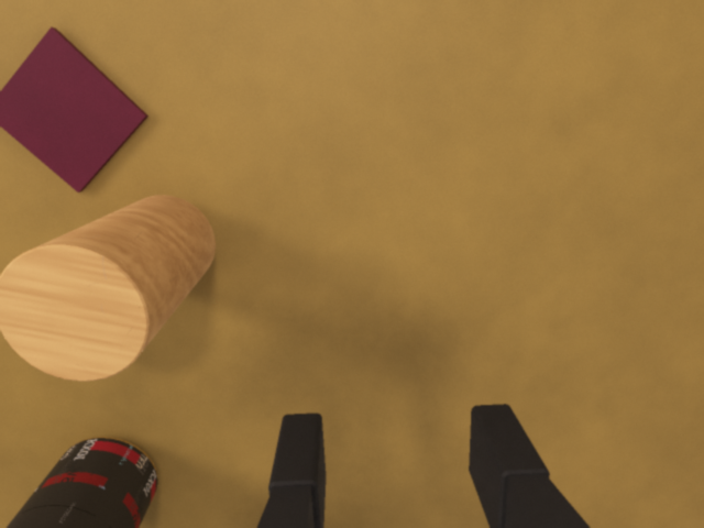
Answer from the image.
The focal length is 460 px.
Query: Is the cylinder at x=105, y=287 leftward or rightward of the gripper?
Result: left
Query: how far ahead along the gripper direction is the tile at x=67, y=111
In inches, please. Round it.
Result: 4 in
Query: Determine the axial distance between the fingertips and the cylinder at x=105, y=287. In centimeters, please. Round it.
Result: 3 cm
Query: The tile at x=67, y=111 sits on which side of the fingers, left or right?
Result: left
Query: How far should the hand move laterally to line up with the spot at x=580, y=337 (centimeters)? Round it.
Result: right 11 cm
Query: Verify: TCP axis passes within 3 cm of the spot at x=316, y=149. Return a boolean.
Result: false
